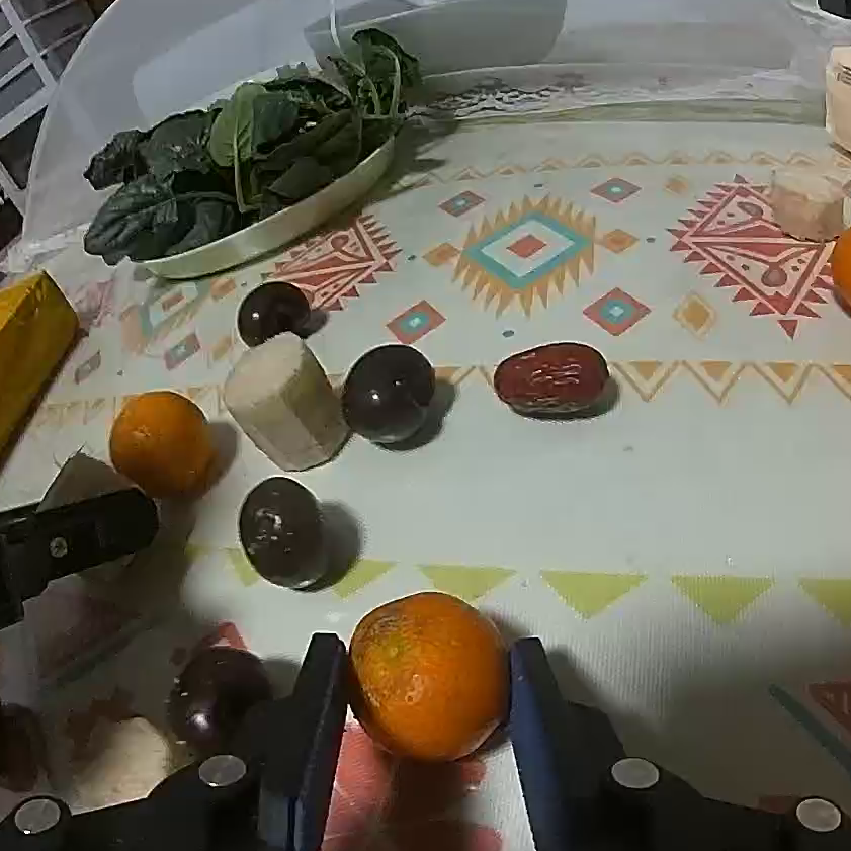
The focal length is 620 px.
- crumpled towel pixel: no crumpled towel in this image
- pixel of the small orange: 427,674
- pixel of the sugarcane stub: 803,203
